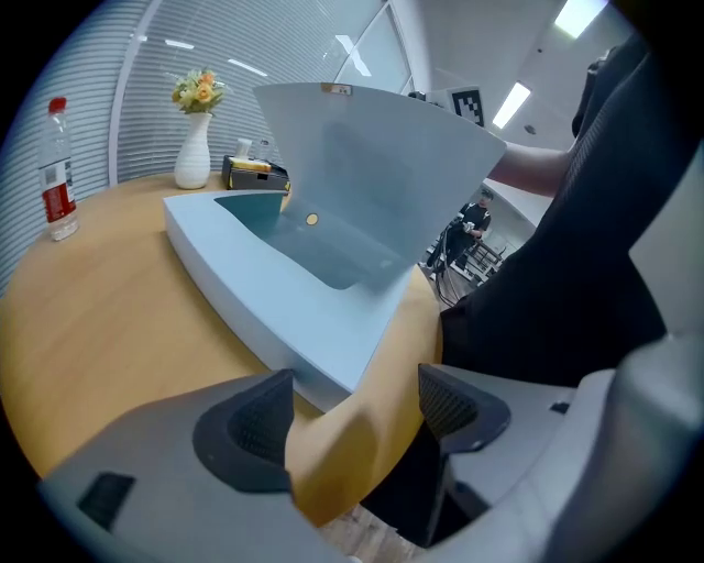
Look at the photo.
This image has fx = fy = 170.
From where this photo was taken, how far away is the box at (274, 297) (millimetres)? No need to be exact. That's 96 mm.
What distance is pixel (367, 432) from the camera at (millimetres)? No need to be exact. I'd estimate 110 mm.
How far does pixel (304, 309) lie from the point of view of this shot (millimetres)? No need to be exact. Depth: 98 mm.
